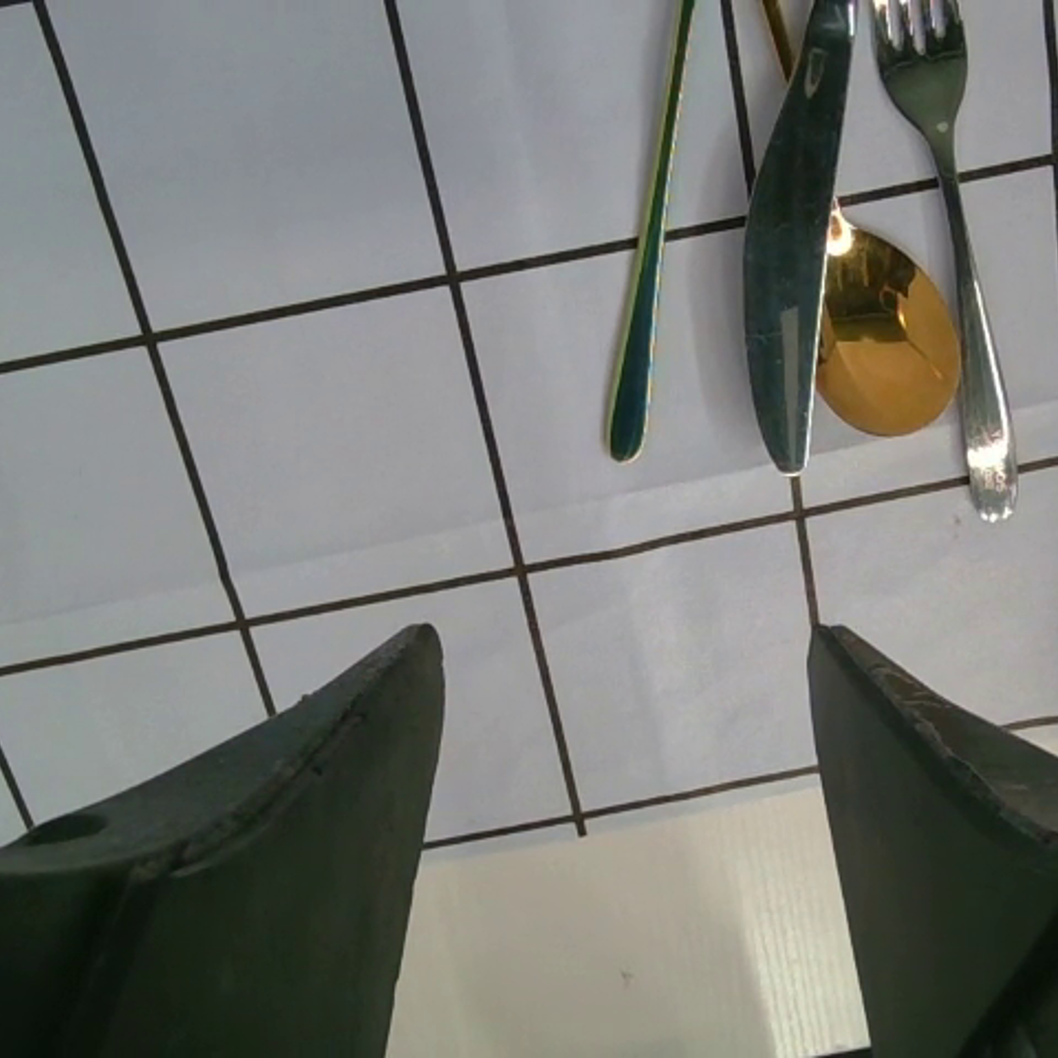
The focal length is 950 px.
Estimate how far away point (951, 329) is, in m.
0.249
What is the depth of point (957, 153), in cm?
24.8
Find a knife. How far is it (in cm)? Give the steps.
Pixel: (790, 210)
Edges: (745, 229), (824, 238)
Apparent size = √((824 − 745)² + (238 − 229)²) = 80 px
True size ≈ 2.0 cm
Distance = focal length × true size / apparent size = 950 × 2.0 / 80 = 23.8 cm
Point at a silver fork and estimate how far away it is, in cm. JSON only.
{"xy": [924, 42], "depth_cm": 23.9}
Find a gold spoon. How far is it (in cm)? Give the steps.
Pixel: (887, 336)
Edges: (882, 435), (899, 249)
Apparent size = √((899 − 882)² + (435 − 249)²) = 187 px
True size ≈ 4.9 cm
Distance = focal length × true size / apparent size = 950 × 4.9 / 187 = 24.9 cm
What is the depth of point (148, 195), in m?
0.239
